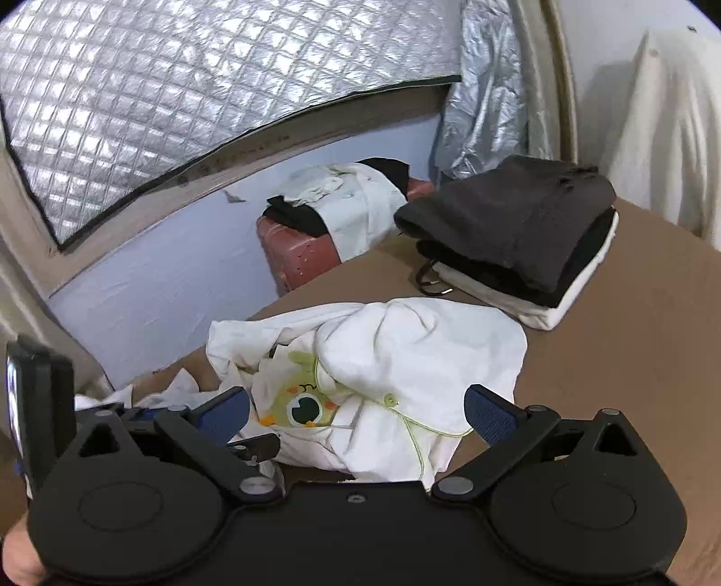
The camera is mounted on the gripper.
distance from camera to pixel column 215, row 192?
30.6 inches
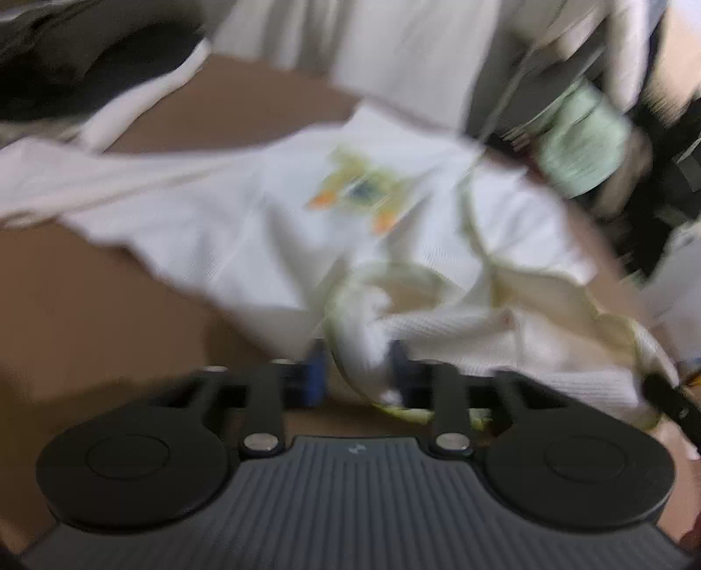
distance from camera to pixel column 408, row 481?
2.1 inches
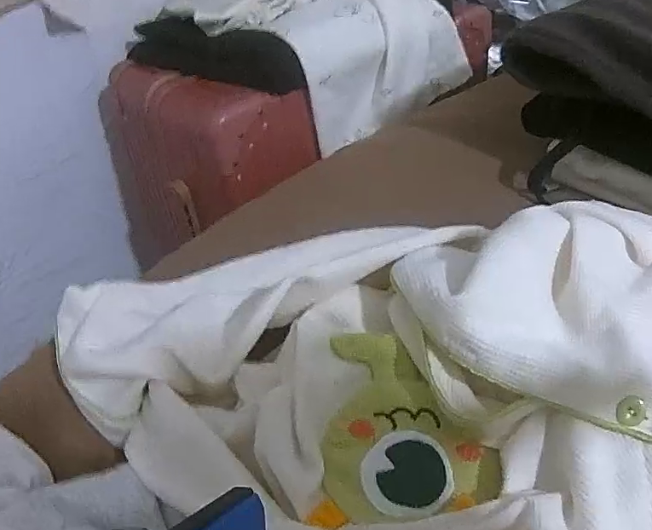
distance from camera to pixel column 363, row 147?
21.4 inches
